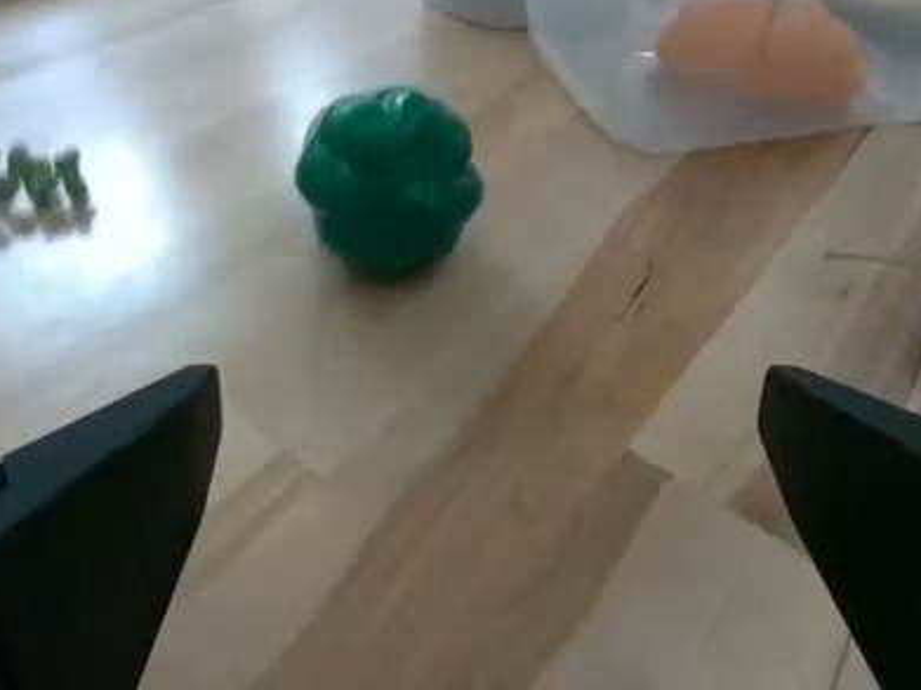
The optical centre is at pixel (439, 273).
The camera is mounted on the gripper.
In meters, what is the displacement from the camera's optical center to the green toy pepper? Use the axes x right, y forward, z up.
[-0.013, 0.185, 0.022]
